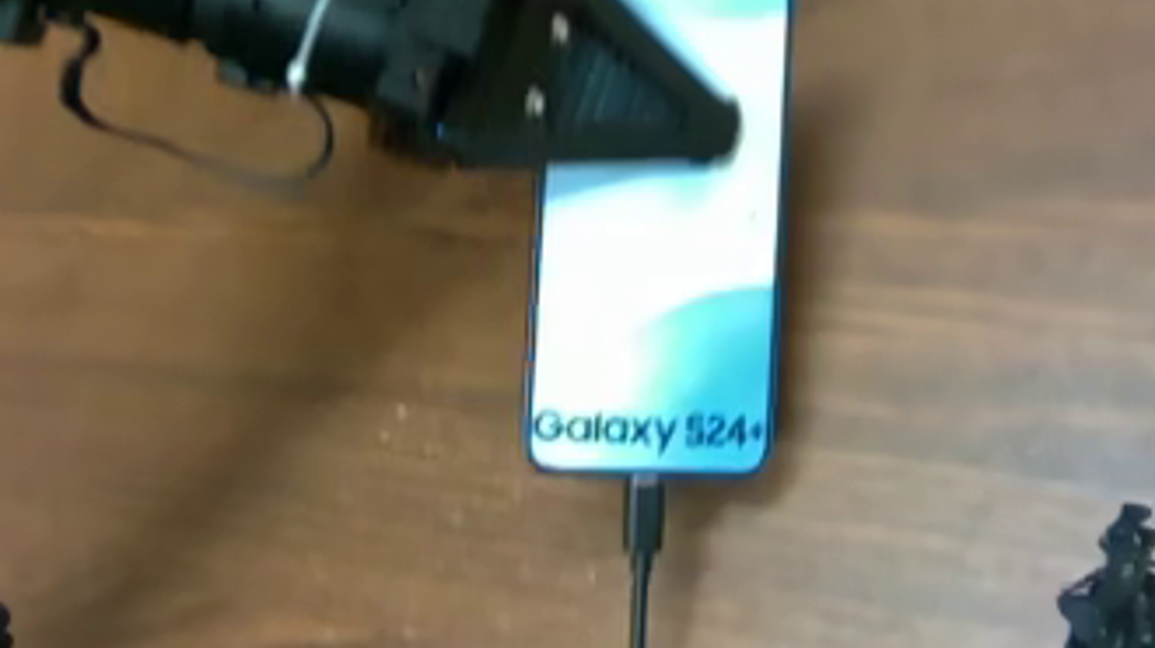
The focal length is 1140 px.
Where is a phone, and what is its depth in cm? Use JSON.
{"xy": [659, 327], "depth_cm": 33.3}
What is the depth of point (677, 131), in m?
0.29
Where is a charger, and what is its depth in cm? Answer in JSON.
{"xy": [642, 632], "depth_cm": 35.1}
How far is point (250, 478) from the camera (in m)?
0.45
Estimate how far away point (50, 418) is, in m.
0.51
